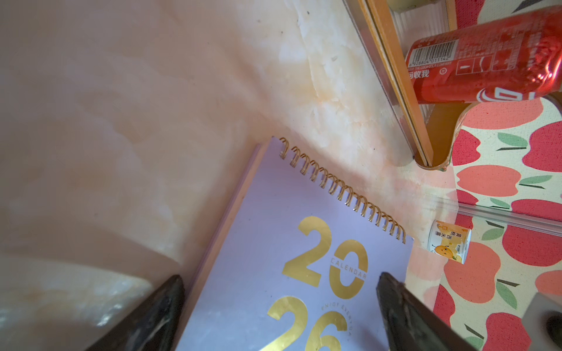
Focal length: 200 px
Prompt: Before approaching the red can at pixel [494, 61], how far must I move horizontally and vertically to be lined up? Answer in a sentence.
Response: Translate 178 millimeters right and 91 millimeters up.

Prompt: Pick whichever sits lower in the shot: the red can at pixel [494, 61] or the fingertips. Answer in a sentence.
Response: The fingertips are lower in the shot.

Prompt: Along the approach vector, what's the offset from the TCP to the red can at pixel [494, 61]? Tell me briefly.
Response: Looks like 120 millimeters.

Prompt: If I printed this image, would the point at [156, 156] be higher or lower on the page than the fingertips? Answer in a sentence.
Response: In the image, the point at [156, 156] appears higher than the fingertips.

